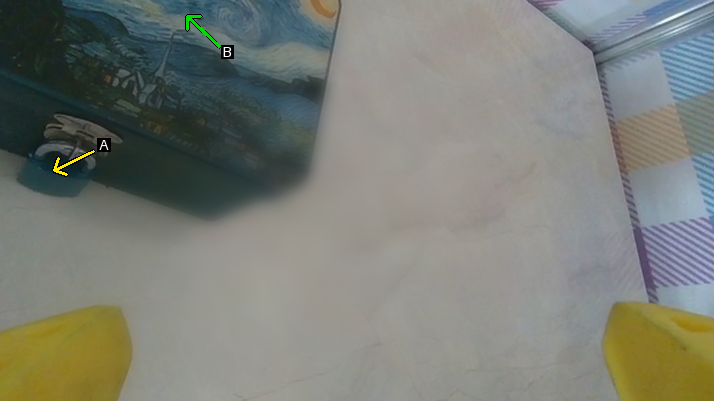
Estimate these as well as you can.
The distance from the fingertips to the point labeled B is 6.1 inches.
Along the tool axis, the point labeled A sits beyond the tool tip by 3.9 inches.
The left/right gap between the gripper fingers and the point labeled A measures 4.9 inches to the left.
